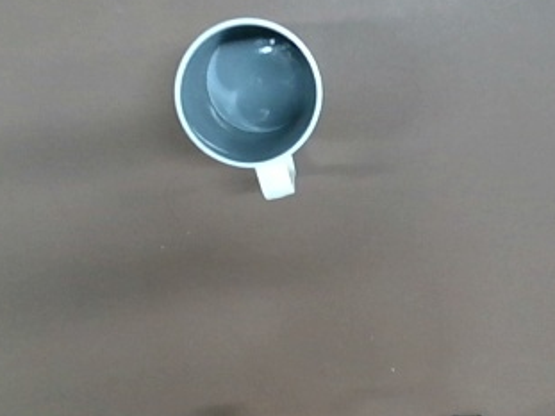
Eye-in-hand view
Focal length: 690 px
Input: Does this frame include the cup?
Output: yes
